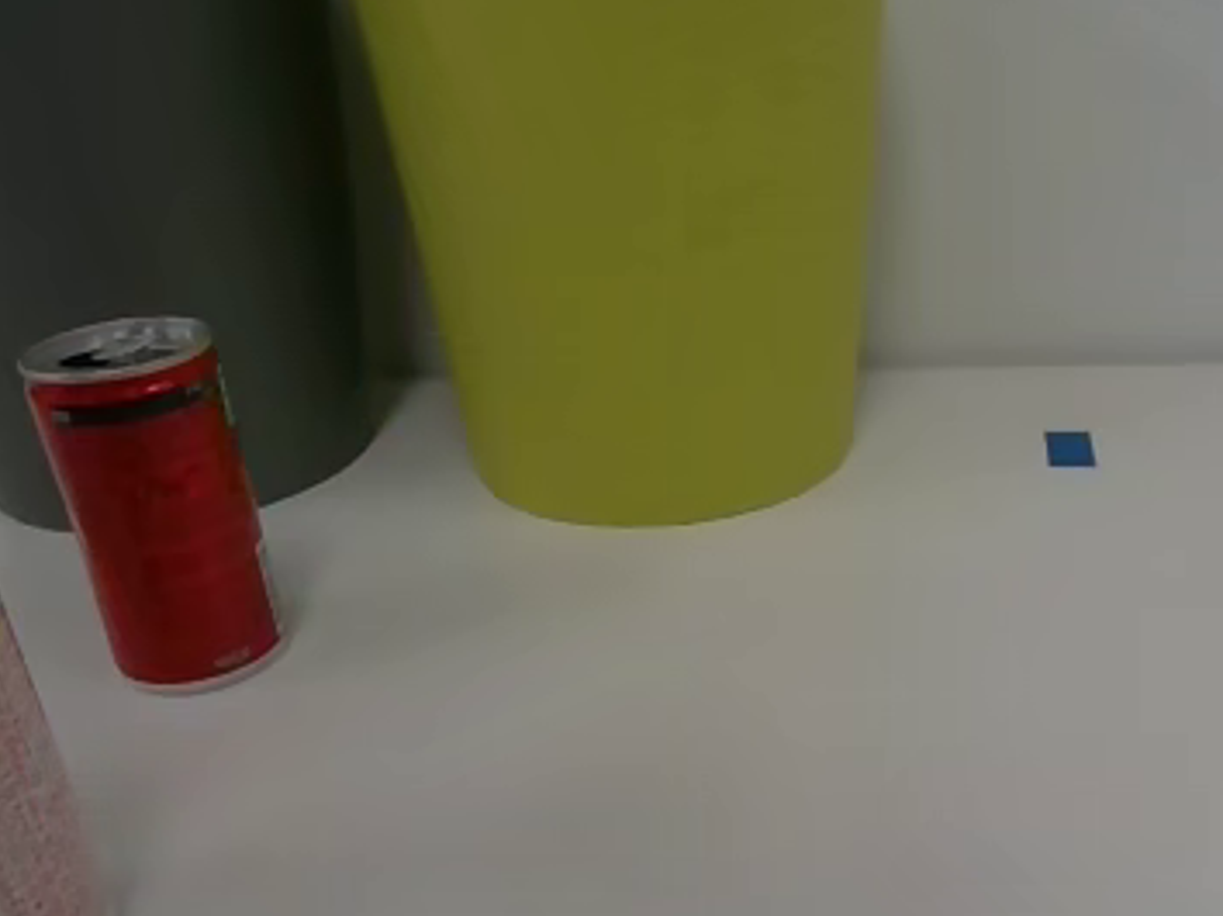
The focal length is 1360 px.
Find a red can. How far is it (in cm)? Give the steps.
Position in the image: (143, 451)
Opposite edges: (107, 321), (205, 685)
Apparent span = √((205 - 107)² + (685 - 321)²) = 377 px
Actual span ≈ 11.4 cm
Distance from the camera = focal length · actual span / apparent span = 1360 · 11.4 / 377 = 41.1 cm
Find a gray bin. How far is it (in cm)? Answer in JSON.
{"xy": [143, 91], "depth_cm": 44.5}
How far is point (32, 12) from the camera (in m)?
0.417
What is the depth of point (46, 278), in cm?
46.5
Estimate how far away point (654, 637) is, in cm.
44.0
